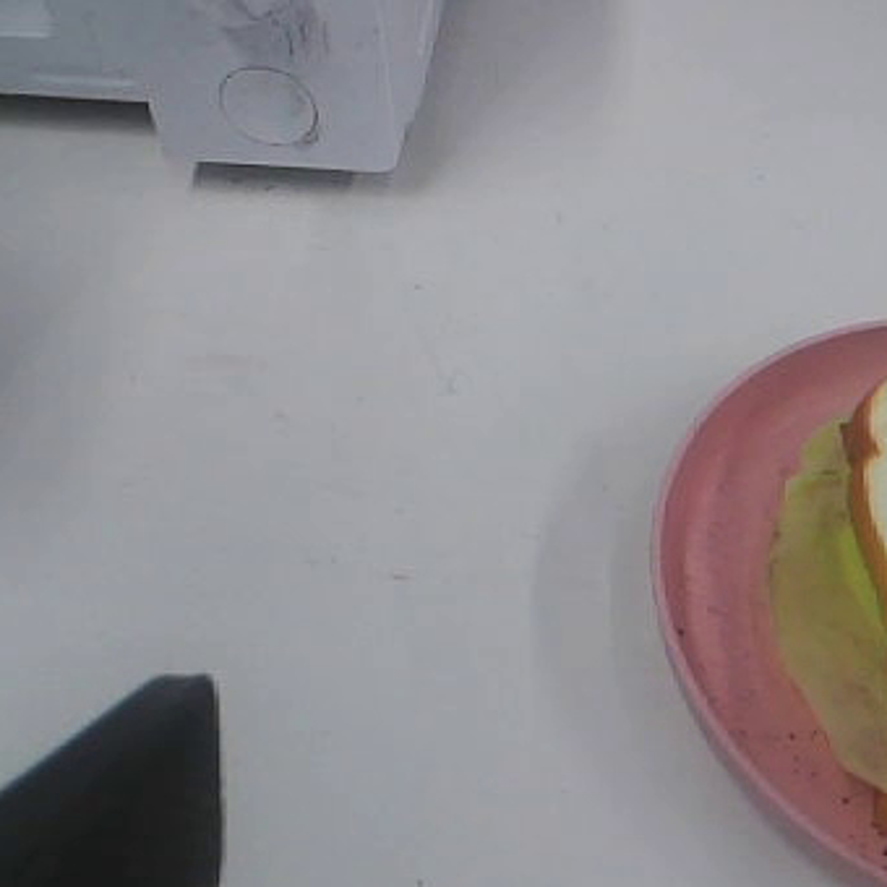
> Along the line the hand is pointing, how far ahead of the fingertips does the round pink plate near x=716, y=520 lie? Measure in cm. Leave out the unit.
28.1
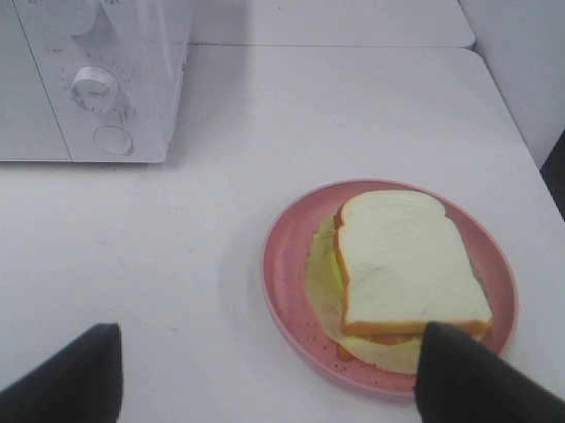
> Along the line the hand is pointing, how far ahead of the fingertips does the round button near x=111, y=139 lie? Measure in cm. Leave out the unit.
39.2
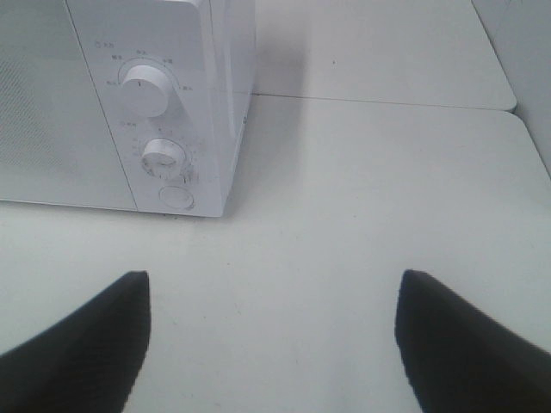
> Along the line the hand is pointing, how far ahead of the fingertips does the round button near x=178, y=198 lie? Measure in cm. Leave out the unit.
31.2
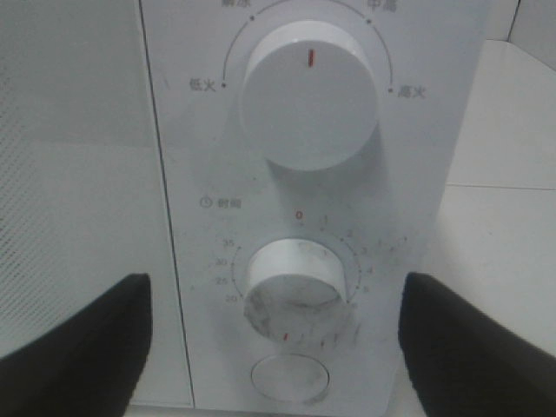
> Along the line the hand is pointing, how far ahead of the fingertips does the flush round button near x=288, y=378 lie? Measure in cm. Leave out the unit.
5.4
